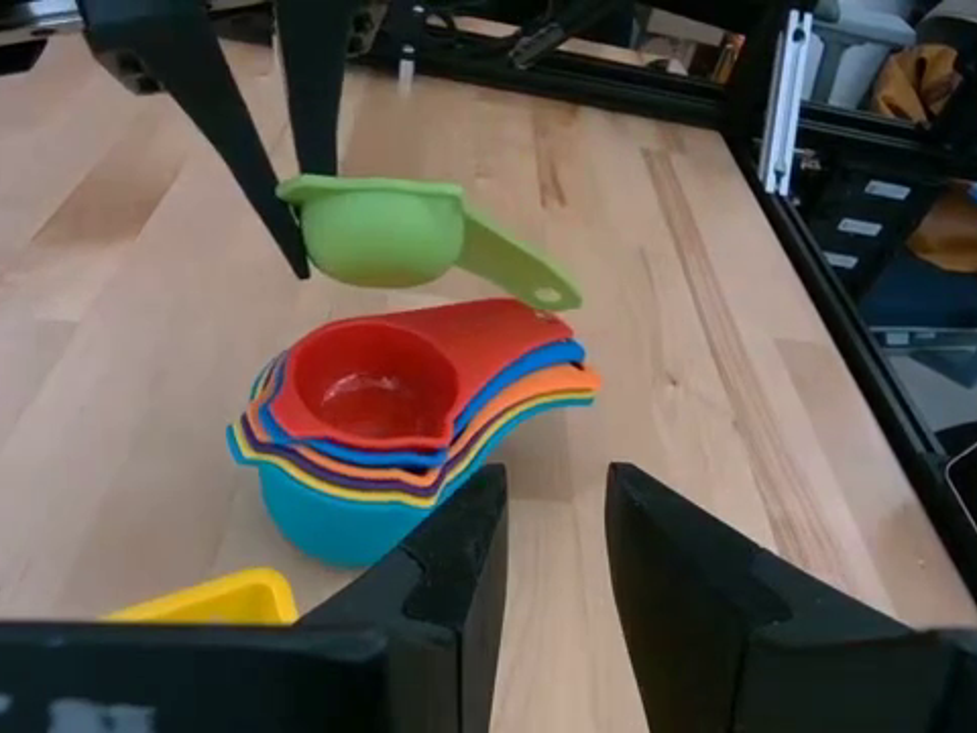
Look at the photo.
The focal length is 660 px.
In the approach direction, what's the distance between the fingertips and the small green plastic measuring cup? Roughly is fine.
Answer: About 92 millimeters.
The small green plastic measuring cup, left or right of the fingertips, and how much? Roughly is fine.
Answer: Should be 38 millimeters left.
